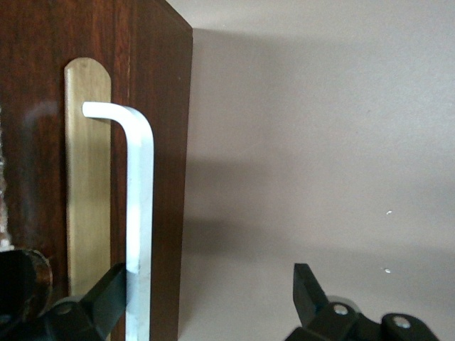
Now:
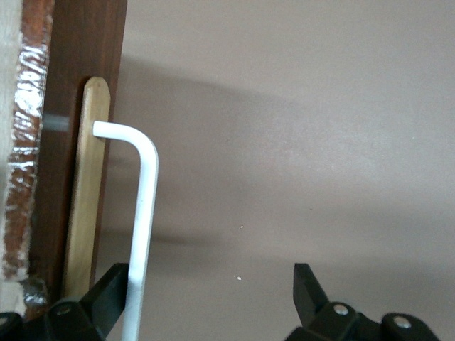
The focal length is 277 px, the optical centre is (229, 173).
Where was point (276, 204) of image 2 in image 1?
[441, 182]
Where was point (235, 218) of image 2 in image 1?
[385, 200]
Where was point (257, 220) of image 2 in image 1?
[415, 202]
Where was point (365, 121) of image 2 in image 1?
out of view
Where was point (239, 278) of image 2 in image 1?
[391, 268]
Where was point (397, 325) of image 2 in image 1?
on the gripper
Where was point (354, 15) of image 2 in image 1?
out of view
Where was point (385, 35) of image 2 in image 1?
out of view
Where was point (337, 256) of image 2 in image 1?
out of view
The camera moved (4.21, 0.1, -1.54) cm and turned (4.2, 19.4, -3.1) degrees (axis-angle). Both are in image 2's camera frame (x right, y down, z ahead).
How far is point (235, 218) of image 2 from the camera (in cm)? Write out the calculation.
In image 1: (385, 200)
Lens distortion: small
With the camera's turn undone = (385, 200) rotated by (-4.2, -19.4, 3.1) degrees = (277, 222)
Shift in x = 277 - 235 = 42 px
Pixels from centre = 277 - 229 = 48 px
Depth = (focal length · move right - pixels from centre · move ahead) / shift = (277 · 4.21 - 48 · (-1.54)) / 42 = (1166.17 - (-73.92)) / 42 = 1240.09 / 42 = 29.5 cm
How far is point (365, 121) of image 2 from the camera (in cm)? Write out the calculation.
In image 1: out of view, so can't triangulate
Depth by eye ≈ 29.1 cm
